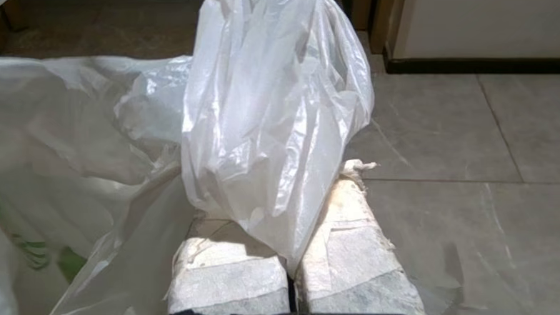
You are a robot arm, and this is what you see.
Length of the straight line joining the spot at x=451, y=77 and the spot at x=422, y=93? In centimeters, please.
Answer:
about 10.7 cm
Tell me how far into the scene the spot at x=514, y=148 sits, measured from the camera. In centimeters, please.
Answer:
about 110.9 cm
Work out whether the spot at x=446, y=16 or the spot at x=456, y=224 is the more distant one.
Answer:
the spot at x=446, y=16
Is the spot at x=422, y=93 less than 300 cm away from where the picture was taken?
Answer:
yep
What's the length of the vector from the spot at x=514, y=148 to the spot at x=448, y=212? In centimeters, please.
Answer:
about 25.7 cm
Would you say the spot at x=448, y=212 is behind the spot at x=452, y=59, depth-wise, from the camera's view?
Answer:
nope
